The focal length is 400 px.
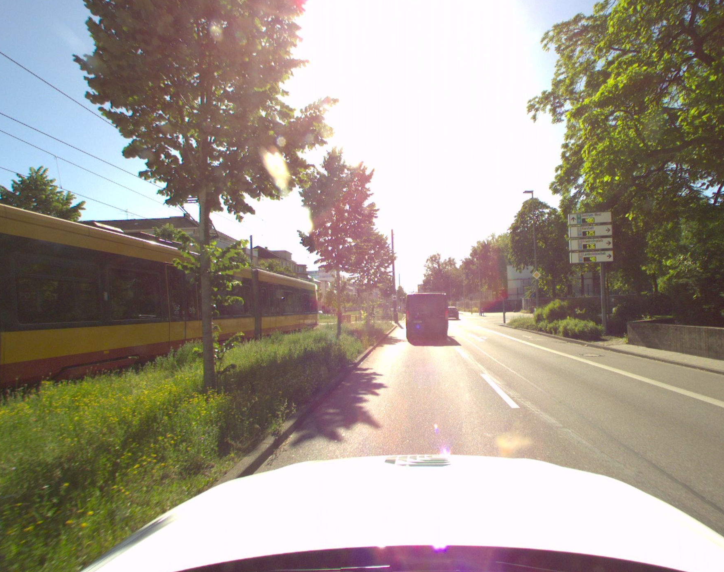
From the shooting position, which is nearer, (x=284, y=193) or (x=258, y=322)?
(x=284, y=193)

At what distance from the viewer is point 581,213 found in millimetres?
16500

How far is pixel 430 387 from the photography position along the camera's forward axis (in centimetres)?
724

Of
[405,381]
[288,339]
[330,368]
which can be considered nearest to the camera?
[405,381]

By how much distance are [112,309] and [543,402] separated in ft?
31.0

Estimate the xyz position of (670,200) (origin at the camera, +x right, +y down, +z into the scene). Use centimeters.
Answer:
(1258, -346, 1484)

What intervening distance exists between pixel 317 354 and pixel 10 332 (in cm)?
520

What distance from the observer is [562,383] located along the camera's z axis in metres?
7.13

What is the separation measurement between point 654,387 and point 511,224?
2360 cm

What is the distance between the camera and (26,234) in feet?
25.6

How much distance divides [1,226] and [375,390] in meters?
6.74

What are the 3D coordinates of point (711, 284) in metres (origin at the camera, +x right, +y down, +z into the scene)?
(10.10, -0.05, 10.28)

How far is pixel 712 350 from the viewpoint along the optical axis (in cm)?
884

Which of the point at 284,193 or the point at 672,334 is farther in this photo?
the point at 672,334

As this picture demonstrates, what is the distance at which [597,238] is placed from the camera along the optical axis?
16283mm

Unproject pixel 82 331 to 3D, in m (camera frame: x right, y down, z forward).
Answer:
(-5.50, 0.92, 8.70)

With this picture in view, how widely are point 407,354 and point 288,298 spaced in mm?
11445

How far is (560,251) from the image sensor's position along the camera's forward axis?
82.5 ft

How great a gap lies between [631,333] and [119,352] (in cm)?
1498

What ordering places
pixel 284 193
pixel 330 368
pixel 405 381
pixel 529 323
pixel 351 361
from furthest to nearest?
pixel 529 323 > pixel 351 361 > pixel 330 368 > pixel 405 381 > pixel 284 193

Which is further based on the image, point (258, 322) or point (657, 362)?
point (258, 322)

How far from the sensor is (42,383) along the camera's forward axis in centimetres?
749

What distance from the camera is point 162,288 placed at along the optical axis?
12470 mm
